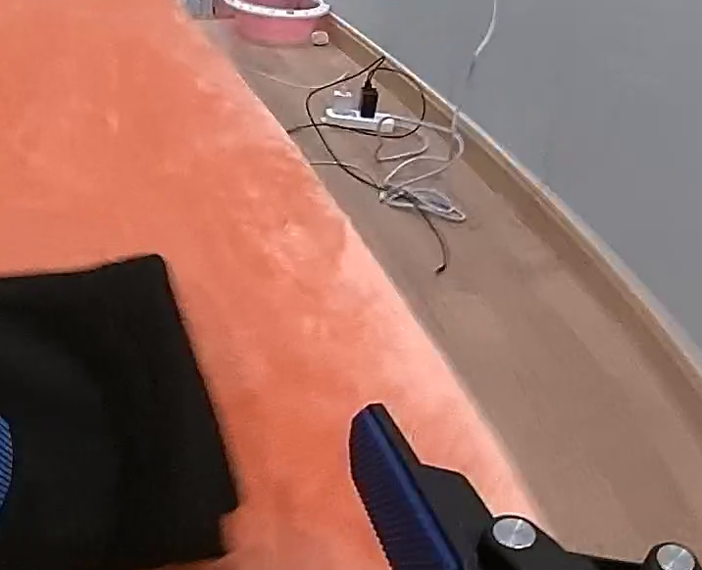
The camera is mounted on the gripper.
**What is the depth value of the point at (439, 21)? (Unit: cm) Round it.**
132 cm

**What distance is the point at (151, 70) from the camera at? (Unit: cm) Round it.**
42 cm

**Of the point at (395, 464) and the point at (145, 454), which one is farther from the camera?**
The point at (145, 454)

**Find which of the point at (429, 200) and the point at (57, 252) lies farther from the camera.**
The point at (429, 200)

